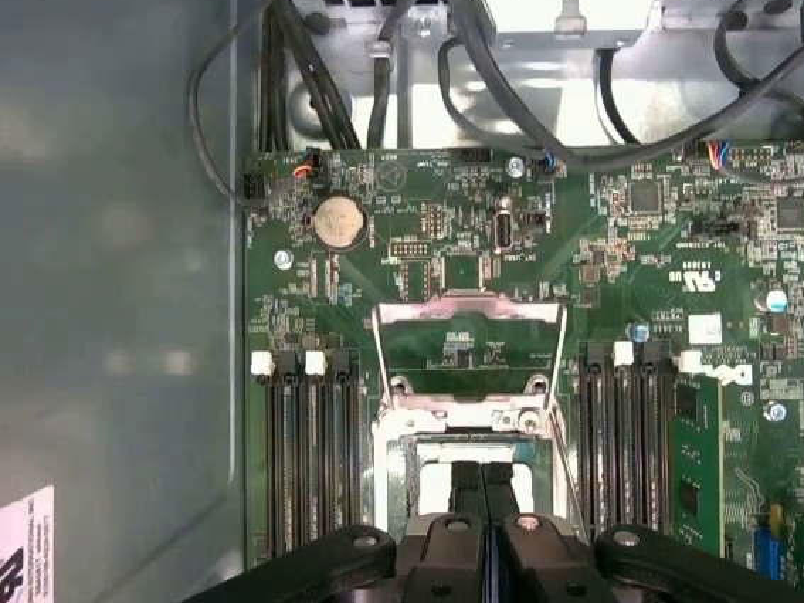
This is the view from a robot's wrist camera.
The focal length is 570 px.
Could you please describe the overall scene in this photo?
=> The photo looks down into an open metal computer case holding a green circuit board with memory slots, a processor socket and many small components. Dark cables run across the top, and a plain grey metal surface fills the left side. A black gripper reaches in from the bottom edge toward the open socket.
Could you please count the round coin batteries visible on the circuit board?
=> There is one round coin battery.
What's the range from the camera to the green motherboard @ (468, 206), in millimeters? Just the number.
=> 227
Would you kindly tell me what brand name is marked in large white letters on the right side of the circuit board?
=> The large white letters read DELL.
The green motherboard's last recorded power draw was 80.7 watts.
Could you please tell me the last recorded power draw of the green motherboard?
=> The green motherboard's last recorded power draw was 80.7 watts.
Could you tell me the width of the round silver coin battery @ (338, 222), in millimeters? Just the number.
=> 23
